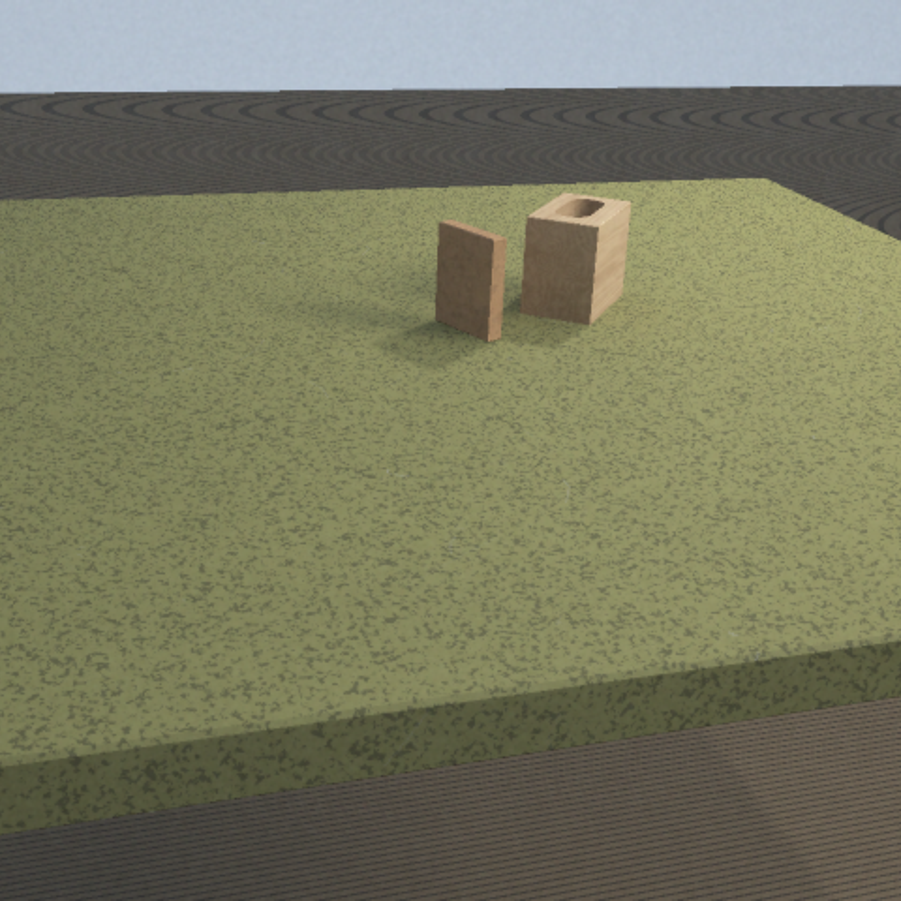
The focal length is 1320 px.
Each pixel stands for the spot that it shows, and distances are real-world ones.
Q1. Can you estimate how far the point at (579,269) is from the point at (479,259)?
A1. 7.2 cm

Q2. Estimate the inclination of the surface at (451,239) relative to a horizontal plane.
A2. 89 deg

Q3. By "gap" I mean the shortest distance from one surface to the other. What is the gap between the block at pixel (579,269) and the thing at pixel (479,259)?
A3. 4.3 cm

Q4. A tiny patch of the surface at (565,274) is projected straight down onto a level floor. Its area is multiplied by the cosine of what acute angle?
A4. 90 deg

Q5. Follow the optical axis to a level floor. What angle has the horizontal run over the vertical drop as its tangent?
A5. 65 deg

